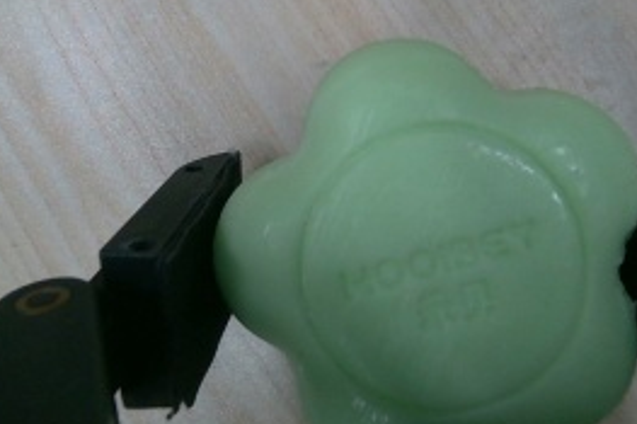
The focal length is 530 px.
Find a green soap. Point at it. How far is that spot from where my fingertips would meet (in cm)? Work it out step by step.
Where the fingertips would meet: at (401, 178), depth ≈ 11.2 cm
Green soap: at (420, 243), depth ≈ 6.7 cm
Forward = object depth - fingertip depth = 6.7 - 11.2 = -4.5 cm
Right of the fingertips ≈ -0.1 cm
Down from the fingertips ≈ 0.6 cm
Distance = √(forward² + right² + down²) = √((-4.5)² + (-0.1)² + 0.6²) = 4.5 cm
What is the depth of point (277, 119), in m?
0.108
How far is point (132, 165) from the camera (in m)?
0.108
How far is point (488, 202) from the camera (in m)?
0.067
